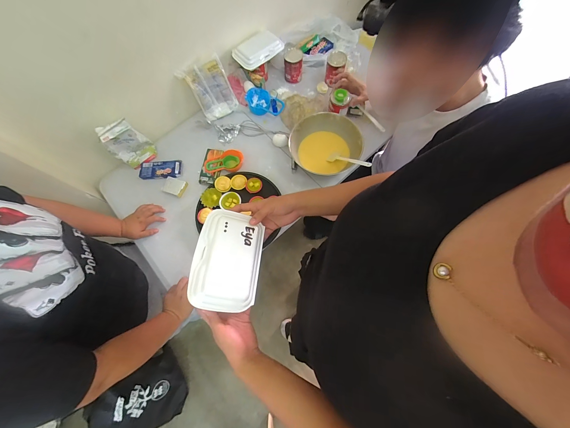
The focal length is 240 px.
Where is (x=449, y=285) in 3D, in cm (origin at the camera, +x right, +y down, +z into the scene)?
(13.3, 5.8, 19.4)

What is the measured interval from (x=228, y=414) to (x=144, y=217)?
3.371 ft

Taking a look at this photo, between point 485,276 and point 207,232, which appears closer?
point 485,276

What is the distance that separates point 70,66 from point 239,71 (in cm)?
48.1

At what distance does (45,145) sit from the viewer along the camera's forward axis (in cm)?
67.8

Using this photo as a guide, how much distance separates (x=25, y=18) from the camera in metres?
0.54

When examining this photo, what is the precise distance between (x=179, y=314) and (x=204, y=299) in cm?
34.2

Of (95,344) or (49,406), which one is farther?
(95,344)

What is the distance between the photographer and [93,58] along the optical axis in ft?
2.17

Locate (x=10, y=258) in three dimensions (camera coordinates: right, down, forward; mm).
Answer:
(-456, 74, 397)

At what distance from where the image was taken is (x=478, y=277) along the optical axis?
184mm

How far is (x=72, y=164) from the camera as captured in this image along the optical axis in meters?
0.74

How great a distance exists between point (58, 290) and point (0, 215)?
173 millimetres

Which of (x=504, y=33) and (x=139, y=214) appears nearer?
(x=504, y=33)

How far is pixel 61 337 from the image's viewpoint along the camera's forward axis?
1.394 ft

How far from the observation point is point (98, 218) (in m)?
0.68

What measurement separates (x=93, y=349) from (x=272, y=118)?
2.671 feet

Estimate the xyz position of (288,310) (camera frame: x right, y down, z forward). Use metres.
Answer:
(0.015, 0.523, 1.303)

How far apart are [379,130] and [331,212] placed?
49.6 centimetres

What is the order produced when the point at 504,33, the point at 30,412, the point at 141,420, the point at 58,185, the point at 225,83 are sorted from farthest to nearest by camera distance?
the point at 141,420 > the point at 225,83 > the point at 58,185 > the point at 504,33 > the point at 30,412

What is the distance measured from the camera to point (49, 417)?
0.40 metres

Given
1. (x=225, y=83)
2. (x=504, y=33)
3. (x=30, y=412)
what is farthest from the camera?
(x=225, y=83)

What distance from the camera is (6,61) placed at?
557 mm
